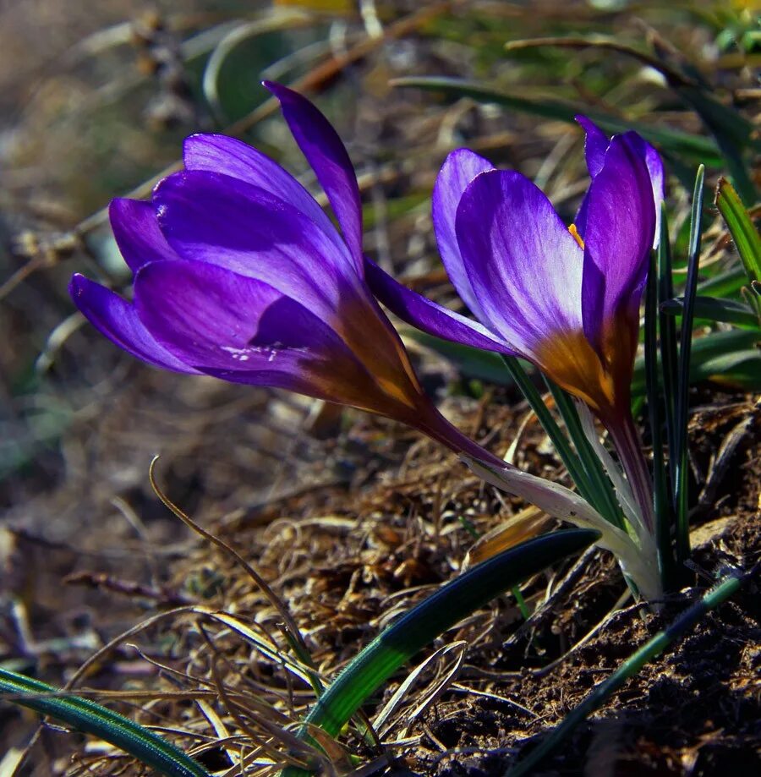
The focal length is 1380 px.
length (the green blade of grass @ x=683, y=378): 0.060 metres
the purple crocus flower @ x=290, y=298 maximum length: 0.092 metres
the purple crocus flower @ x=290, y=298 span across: 0.042 metres
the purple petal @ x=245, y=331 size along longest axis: 0.034 metres
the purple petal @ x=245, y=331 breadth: 0.014 metres
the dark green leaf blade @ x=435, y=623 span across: 0.005 metres
